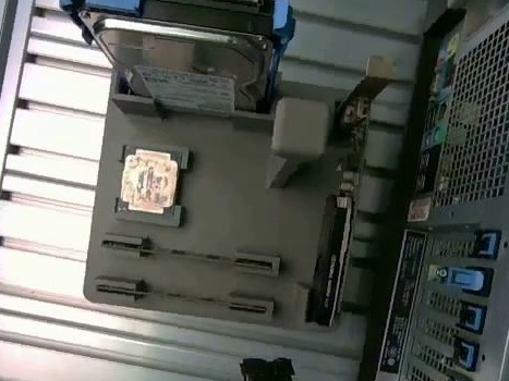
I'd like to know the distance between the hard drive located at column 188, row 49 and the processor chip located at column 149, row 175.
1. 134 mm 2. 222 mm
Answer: 1.
